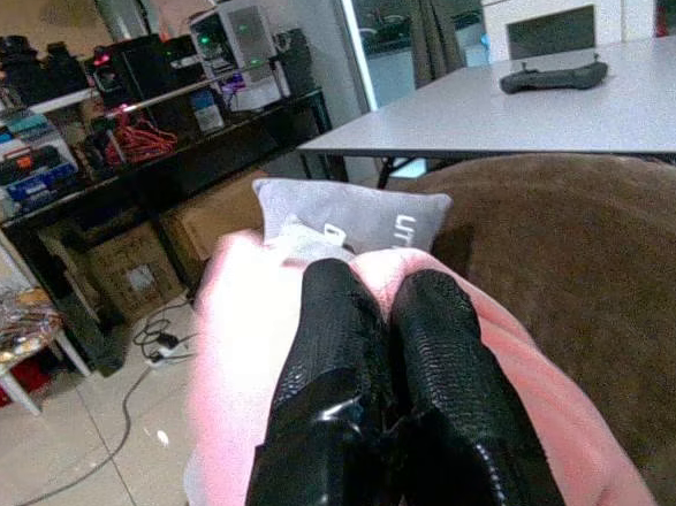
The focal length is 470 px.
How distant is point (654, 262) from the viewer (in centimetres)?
41.8

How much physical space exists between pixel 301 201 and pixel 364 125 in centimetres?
55.7

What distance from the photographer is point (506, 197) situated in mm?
605

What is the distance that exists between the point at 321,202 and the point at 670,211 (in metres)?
0.39

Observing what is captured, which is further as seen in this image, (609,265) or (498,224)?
(498,224)

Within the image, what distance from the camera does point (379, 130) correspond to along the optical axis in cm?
103.4

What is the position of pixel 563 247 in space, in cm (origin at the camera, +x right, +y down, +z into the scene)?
(25.0, -0.6, 51.1)

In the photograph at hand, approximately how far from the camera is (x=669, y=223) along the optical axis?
1.407 feet

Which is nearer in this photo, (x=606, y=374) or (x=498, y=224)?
(x=606, y=374)

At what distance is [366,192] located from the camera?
632 mm

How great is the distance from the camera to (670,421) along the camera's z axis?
38.0 centimetres

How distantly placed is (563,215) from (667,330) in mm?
172

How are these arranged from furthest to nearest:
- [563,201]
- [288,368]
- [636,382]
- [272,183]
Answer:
[272,183], [563,201], [636,382], [288,368]

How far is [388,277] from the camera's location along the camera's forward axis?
9.9 centimetres

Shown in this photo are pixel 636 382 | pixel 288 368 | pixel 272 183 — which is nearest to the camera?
pixel 288 368

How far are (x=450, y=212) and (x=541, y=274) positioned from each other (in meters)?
0.18

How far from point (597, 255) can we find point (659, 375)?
0.422ft

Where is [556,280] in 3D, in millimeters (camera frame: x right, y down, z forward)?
(242, 30, 512)

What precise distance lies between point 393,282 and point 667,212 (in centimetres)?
46.0

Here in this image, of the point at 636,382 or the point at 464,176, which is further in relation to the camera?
the point at 464,176

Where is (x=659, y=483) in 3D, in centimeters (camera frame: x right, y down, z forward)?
(25.8, 18.5, 37.6)

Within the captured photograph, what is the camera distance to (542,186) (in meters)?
0.56

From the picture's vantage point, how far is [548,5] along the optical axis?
1.15 metres
